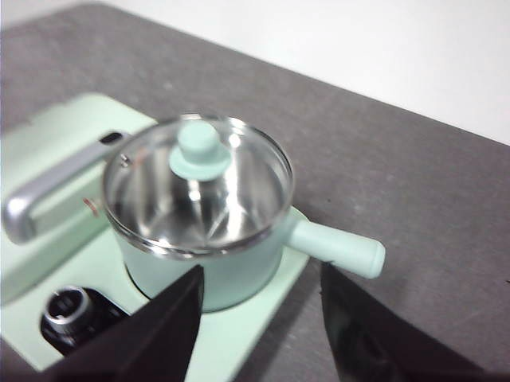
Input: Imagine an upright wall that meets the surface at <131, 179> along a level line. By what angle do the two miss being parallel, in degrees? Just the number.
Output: 25
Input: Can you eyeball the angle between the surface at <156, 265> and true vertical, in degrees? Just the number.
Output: 1
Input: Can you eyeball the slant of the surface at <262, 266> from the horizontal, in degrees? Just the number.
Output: 88
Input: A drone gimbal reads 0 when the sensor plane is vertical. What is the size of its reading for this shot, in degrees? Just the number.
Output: 45
